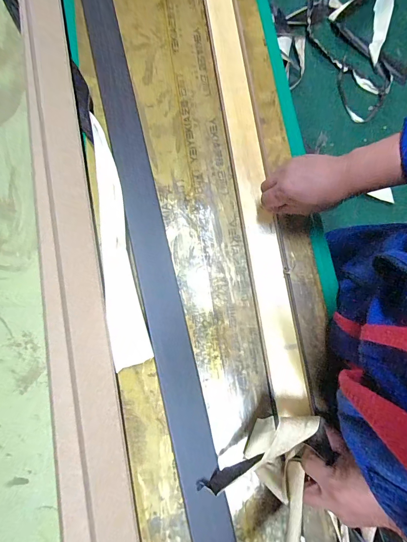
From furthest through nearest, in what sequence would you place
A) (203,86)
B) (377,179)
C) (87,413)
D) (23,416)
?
(203,86)
(23,416)
(87,413)
(377,179)

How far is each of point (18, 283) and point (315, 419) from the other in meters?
0.505

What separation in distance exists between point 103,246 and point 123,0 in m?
0.537

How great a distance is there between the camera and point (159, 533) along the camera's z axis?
42.2 centimetres

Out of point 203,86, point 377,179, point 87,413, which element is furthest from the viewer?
point 203,86

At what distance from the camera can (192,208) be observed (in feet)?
1.709

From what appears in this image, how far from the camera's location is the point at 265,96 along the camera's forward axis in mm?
561

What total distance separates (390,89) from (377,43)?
37.0cm

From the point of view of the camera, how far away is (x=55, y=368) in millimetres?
439

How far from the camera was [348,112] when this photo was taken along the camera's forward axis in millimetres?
1508

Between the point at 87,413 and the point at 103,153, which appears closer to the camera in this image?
the point at 87,413

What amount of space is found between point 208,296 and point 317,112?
1430 millimetres

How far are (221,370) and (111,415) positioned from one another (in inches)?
6.87

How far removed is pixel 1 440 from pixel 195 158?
56.0 cm

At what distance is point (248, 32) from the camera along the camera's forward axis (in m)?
0.592

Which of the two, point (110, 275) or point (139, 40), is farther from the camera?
point (139, 40)

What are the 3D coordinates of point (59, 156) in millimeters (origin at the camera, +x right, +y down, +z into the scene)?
(-240, -192, 492)

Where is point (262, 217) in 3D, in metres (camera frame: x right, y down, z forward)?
(0.100, -0.090, 0.496)

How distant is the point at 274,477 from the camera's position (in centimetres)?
41.2

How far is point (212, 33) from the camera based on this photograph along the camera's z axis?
583 millimetres

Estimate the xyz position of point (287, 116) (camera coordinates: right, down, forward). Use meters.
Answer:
(0.162, -0.297, 0.564)

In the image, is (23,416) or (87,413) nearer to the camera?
(87,413)

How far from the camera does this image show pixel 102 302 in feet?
1.557
